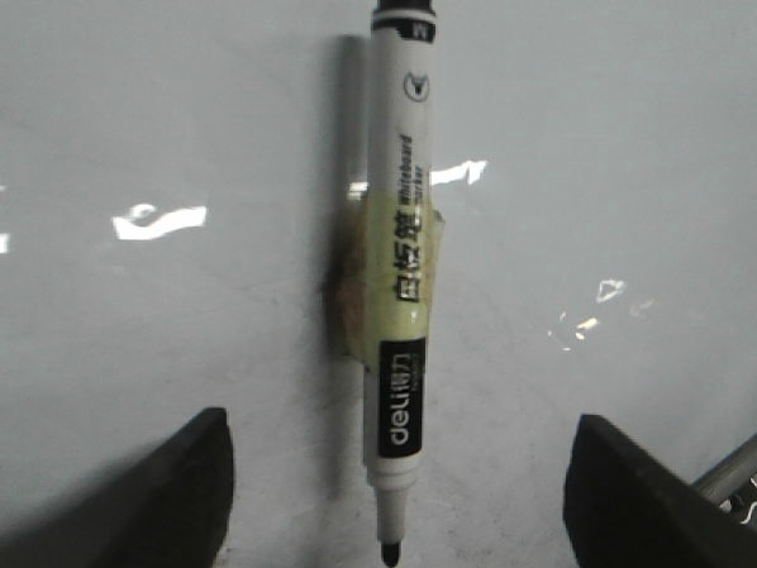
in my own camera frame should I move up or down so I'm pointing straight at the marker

Move the hand up.

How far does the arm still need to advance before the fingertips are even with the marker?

That'd be 3.2 cm.

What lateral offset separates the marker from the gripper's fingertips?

0.1 cm to the left, approximately.

